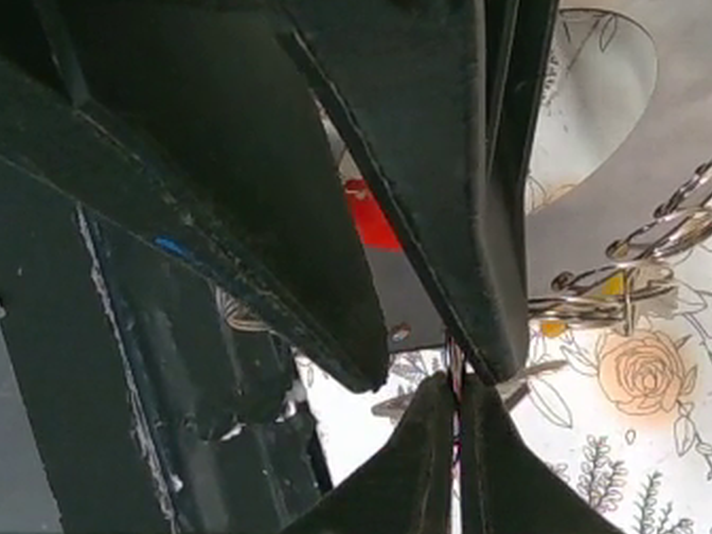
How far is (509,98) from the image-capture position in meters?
0.125

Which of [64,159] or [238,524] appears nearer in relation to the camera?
[64,159]

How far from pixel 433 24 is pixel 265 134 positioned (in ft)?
0.150

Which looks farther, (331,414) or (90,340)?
(90,340)

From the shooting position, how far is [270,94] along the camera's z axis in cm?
11.8

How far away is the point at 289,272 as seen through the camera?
0.115 meters

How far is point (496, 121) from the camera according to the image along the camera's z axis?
11.1 centimetres

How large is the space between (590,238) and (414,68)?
90 millimetres

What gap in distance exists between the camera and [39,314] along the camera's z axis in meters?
0.343

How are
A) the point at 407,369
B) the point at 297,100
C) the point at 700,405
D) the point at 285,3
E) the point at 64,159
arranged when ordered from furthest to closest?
the point at 407,369 → the point at 700,405 → the point at 297,100 → the point at 64,159 → the point at 285,3

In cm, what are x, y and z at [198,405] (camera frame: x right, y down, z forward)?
(-5.7, 5.1, 31.4)

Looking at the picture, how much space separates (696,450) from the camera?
0.774ft

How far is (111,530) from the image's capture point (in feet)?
1.101

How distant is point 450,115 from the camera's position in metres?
0.083

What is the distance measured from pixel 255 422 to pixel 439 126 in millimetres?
235

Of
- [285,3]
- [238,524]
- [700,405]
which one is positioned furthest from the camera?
[238,524]

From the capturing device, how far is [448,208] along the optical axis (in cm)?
9.6

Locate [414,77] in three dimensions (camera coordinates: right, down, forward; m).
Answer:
(0.006, -0.018, 0.079)

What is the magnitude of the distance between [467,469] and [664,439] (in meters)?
0.166

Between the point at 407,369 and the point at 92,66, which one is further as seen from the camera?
the point at 407,369

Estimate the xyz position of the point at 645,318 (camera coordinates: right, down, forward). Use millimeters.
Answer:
(86, 15, 240)

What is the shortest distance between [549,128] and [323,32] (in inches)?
7.37

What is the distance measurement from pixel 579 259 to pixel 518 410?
0.376 feet
